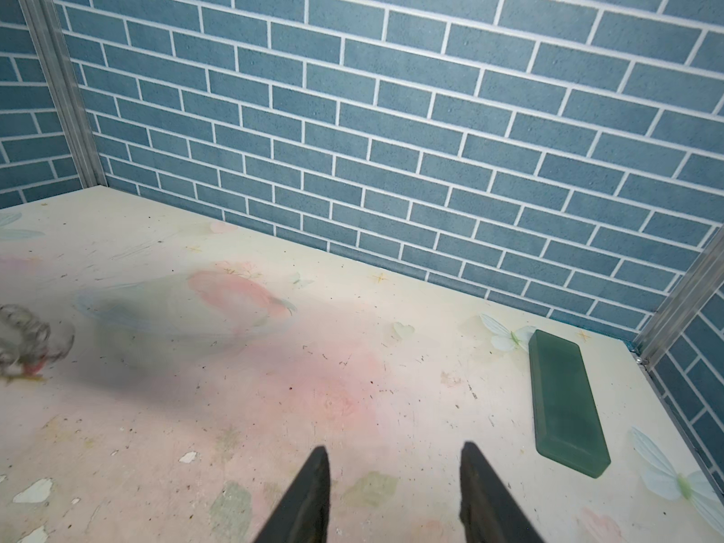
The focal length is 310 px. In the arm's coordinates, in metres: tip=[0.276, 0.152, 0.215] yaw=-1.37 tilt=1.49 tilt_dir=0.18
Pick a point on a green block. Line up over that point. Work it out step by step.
Green block: at (564, 404)
Going straight down, the gripper lands: below the image
Offset right in the image ≈ 0.252 m
Offset up in the image ≈ 0.193 m
Image right, in the arm's axes = (cos(yaw), sin(yaw)) = (cos(-1.37), sin(-1.37)) = (0.199, -0.980)
Image up, in the arm's axes = (-sin(yaw), cos(yaw)) = (0.980, 0.199)
Move = offset right × image right + offset up × image up = 0.252 × (0.199, -0.980) + 0.193 × (0.980, 0.199) = (0.239, -0.209) m
New position = tip + move = (0.276, 0.152) + (0.239, -0.209) = (0.515, -0.057) m
Length of the move = √(0.239² + (-0.209)²) = 0.317 m
Lined up to begin with (within 0.02 m)? 0.317 ≥ 0.02, so no
